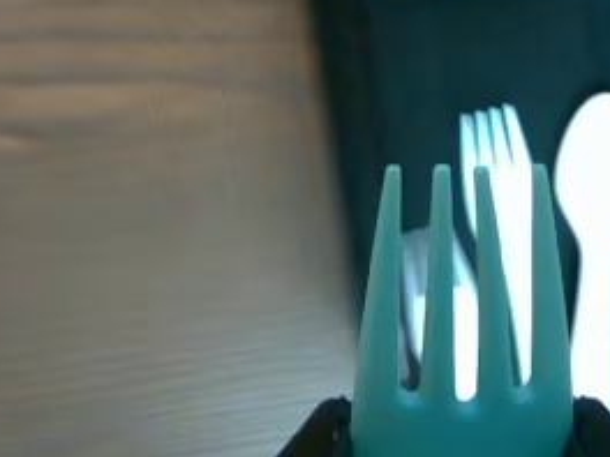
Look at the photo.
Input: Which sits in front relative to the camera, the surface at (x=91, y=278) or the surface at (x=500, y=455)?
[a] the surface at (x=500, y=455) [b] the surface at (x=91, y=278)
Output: a
